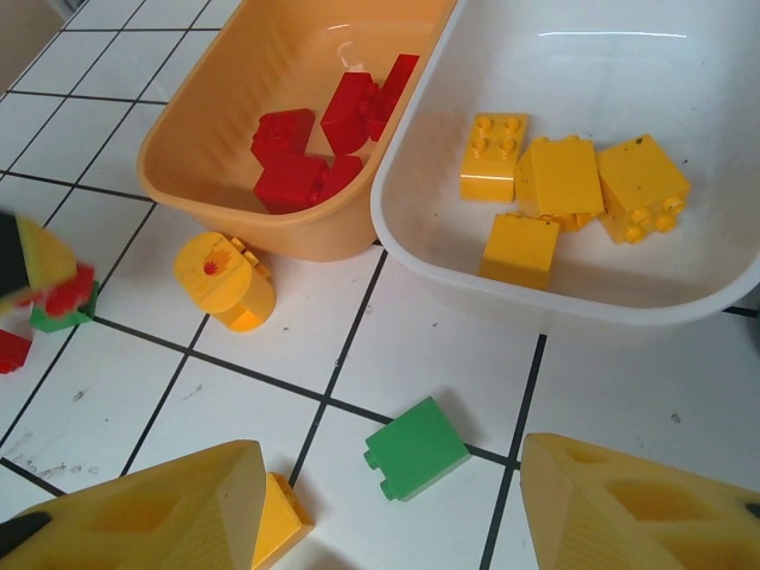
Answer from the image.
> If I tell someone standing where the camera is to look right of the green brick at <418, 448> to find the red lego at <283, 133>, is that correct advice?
no
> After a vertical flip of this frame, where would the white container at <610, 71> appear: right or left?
right
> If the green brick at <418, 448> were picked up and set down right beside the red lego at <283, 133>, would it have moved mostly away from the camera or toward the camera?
away from the camera
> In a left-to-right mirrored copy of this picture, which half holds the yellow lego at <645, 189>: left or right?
left
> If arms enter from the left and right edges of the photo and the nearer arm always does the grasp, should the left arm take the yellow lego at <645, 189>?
no
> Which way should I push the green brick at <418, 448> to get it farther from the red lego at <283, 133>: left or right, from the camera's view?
right
